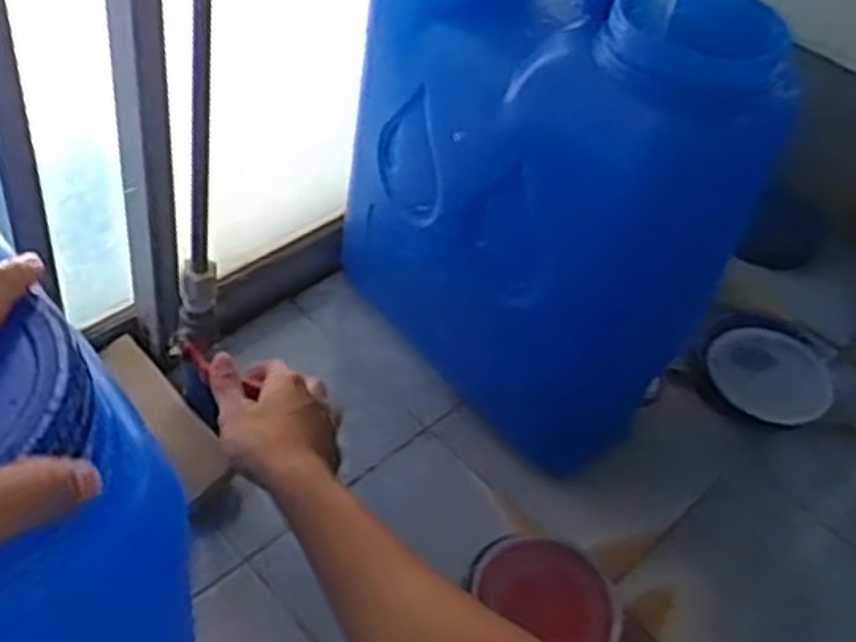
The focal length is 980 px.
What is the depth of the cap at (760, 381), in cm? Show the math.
Edges: (706, 374), (832, 374)
True size ≈ 13.3 cm
Size in the image = 832 − 706 = 126 px
Depth = focal length × true size / size in the image = 980 × 13.3 / 126 = 103.4 cm
